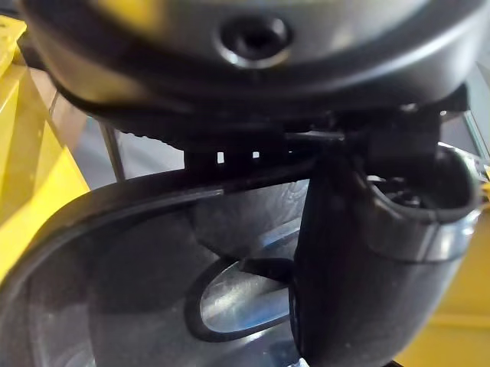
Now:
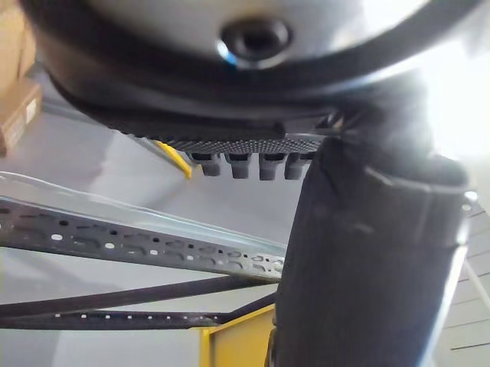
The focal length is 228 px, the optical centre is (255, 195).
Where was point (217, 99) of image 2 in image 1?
on the gripper
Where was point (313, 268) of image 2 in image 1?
on the gripper
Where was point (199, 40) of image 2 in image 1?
moved
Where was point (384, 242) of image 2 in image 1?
moved
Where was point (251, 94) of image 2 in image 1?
on the gripper
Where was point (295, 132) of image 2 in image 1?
on the gripper
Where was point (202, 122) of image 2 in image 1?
on the gripper
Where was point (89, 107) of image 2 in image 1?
on the gripper
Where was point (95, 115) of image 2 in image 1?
on the gripper
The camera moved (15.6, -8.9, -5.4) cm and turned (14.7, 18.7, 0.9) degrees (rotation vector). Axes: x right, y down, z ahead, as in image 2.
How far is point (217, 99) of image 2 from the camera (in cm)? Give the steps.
Same point in image 1: it moves with the camera, so can't triangulate
Depth by eye ≈ 5.1 cm
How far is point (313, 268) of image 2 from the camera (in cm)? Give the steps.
Same point in image 1: it moves with the camera, so can't triangulate
Depth by eye ≈ 5.9 cm
